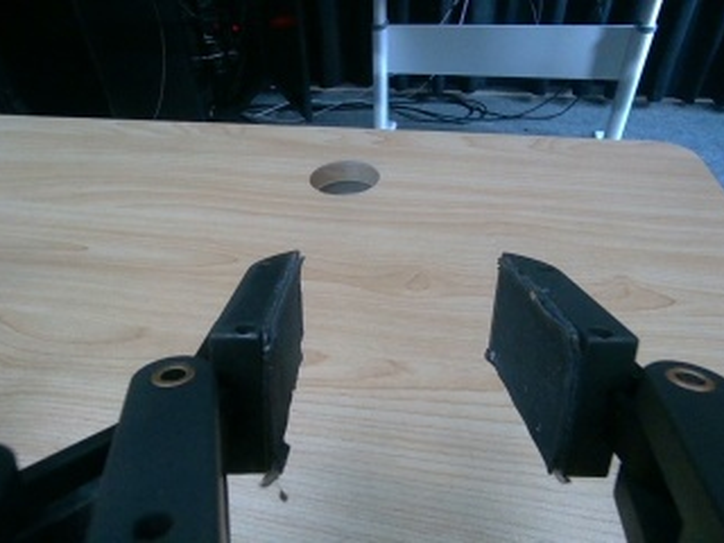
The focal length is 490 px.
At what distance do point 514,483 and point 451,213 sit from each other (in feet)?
0.577

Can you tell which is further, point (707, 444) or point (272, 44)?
point (272, 44)

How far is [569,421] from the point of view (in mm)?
75

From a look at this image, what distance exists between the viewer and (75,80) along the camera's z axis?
51.78 inches

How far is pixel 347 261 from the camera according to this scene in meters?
0.279

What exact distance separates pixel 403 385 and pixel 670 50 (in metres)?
2.138

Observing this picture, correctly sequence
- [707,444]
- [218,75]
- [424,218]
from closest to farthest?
[707,444]
[424,218]
[218,75]

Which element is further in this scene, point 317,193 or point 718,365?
point 317,193

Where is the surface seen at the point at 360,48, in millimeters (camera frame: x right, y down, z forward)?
(-5, -936, 2056)

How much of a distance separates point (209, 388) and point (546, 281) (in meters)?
0.061

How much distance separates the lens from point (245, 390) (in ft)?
0.244

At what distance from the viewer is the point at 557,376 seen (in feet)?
0.250

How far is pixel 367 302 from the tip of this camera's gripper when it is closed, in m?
0.140

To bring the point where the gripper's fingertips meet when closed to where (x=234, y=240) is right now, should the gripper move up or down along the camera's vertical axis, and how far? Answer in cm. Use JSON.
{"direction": "up", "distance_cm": 2.5}

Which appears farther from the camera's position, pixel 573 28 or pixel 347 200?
pixel 573 28

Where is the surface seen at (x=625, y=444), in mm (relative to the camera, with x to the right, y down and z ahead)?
(37, 24, 70)

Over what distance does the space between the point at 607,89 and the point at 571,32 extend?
2.128 feet

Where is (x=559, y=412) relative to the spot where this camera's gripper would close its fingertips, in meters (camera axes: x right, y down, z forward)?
(0.024, 0.015, -0.037)

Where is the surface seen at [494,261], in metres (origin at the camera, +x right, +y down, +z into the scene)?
(0.073, -0.006, 0.275)

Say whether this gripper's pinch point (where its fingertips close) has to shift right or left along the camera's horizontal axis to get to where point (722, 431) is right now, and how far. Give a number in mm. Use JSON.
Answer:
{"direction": "right", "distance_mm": 35}

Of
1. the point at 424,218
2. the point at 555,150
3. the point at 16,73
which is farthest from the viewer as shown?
the point at 16,73

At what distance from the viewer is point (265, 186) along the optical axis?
348 millimetres

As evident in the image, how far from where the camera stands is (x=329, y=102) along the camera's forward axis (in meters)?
2.030

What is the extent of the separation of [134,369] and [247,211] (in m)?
0.136

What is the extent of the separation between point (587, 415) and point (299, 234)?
24.3 centimetres

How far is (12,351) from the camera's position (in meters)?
0.232

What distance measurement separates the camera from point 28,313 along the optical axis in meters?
0.253
